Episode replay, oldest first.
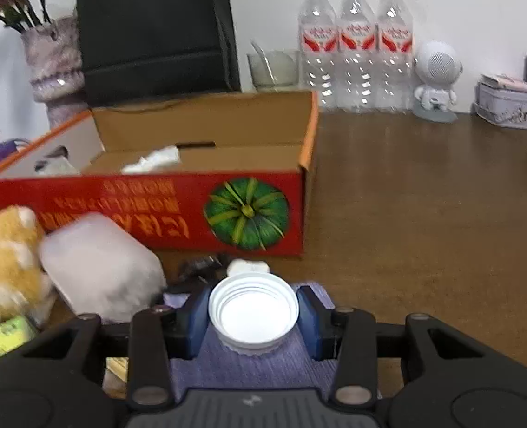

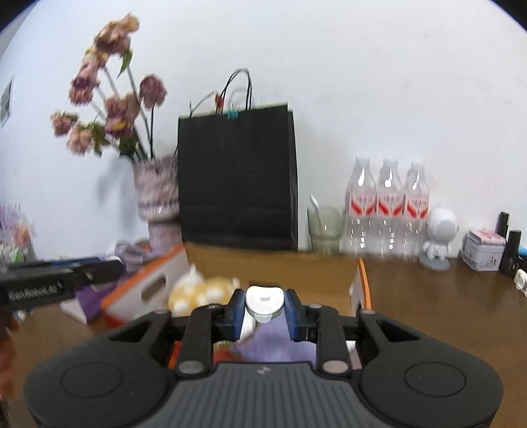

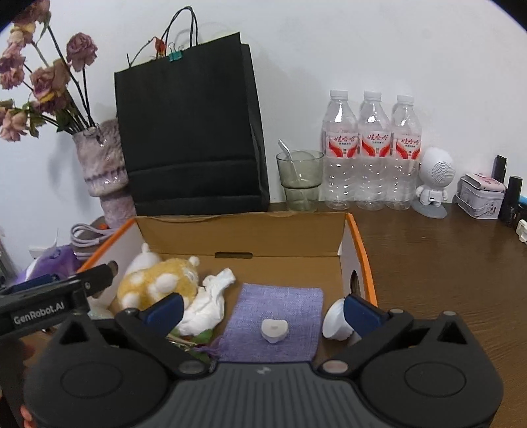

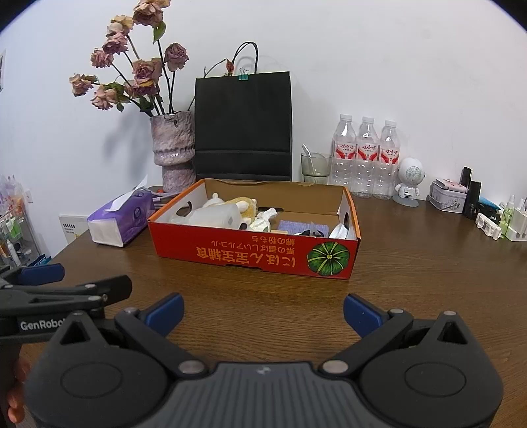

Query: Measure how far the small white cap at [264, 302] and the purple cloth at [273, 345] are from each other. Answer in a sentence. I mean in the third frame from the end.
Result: Taking depth into account, the small white cap at [264, 302] and the purple cloth at [273, 345] are 199 millimetres apart.
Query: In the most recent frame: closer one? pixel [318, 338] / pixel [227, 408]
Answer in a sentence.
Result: Between pixel [318, 338] and pixel [227, 408], the lens is nearest to pixel [227, 408].
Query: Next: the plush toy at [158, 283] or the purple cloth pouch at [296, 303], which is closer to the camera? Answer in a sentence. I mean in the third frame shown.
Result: Looking at the plush toy at [158, 283] and the purple cloth pouch at [296, 303], the camera sits closer to the plush toy.
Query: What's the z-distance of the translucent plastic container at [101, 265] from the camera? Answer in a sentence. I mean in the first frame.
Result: The translucent plastic container at [101, 265] is at a depth of 198 millimetres.
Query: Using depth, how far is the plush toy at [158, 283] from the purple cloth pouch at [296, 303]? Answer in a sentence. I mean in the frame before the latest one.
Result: The vector from the plush toy at [158, 283] to the purple cloth pouch at [296, 303] has a length of 150 millimetres.
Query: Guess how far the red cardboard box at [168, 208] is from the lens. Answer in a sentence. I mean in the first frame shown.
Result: The camera sees the red cardboard box at [168, 208] at a depth of 242 millimetres.
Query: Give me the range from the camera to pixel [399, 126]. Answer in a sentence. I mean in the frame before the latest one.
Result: From the lens, pixel [399, 126] is about 356 millimetres away.
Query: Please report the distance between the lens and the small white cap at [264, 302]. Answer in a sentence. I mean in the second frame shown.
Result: The picture puts the small white cap at [264, 302] at a depth of 123 millimetres.
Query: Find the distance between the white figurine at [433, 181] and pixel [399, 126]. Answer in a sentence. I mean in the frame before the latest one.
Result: From the white figurine at [433, 181] to pixel [399, 126] it is 124 millimetres.
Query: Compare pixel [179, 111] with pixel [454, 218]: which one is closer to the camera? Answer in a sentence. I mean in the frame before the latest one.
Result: Depth-wise, of pixel [179, 111] and pixel [454, 218], the nearer is pixel [179, 111].
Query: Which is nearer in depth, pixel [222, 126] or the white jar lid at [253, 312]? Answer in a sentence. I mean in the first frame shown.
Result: Of pixel [222, 126] and the white jar lid at [253, 312], the shallower in depth is the white jar lid at [253, 312].
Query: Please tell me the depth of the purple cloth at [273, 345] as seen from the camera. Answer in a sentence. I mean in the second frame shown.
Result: Along the camera's viewing axis, the purple cloth at [273, 345] is 291 millimetres out.
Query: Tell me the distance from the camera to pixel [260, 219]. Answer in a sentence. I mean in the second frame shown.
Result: Pixel [260, 219] has a depth from the camera of 485 millimetres.
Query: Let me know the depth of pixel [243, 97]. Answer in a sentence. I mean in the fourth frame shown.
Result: In camera coordinates, pixel [243, 97] has a depth of 529 millimetres.
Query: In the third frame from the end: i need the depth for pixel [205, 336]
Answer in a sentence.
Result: The estimated depth of pixel [205, 336] from the camera is 72 millimetres.
